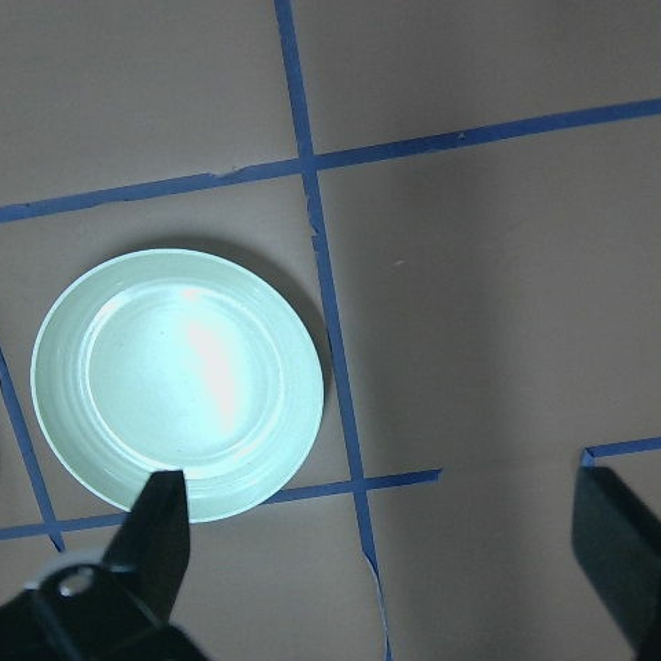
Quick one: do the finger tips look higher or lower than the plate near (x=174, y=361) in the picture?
lower

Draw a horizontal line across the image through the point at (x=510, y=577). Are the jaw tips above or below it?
above

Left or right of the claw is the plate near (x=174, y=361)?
left

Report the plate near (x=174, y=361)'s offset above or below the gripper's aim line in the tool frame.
down: 4.4 cm

